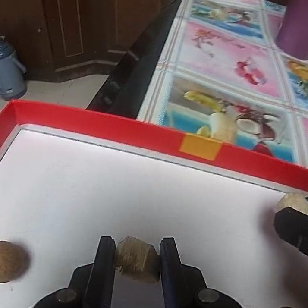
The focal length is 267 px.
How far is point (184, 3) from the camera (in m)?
0.38
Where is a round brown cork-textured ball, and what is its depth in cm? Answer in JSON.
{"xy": [6, 260], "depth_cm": 11.7}
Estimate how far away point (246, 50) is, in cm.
31.3
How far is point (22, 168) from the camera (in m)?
0.17
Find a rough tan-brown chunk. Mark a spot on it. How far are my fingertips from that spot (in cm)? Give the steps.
Where the fingertips would meet: at (136, 245), depth ≈ 13.1 cm
Rough tan-brown chunk: at (136, 266), depth ≈ 10.4 cm
Ahead = object depth - fingertip depth = 10.4 - 13.1 = -2.7 cm
Right of the fingertips ≈ 0.0 cm
Down from the fingertips ≈ 0.2 cm
Straight-line distance = sqrt(ahead^2 + right^2 + down^2) = sqrt((-2.7)^2 + 0.0^2 + 0.2^2) = 2.7 cm
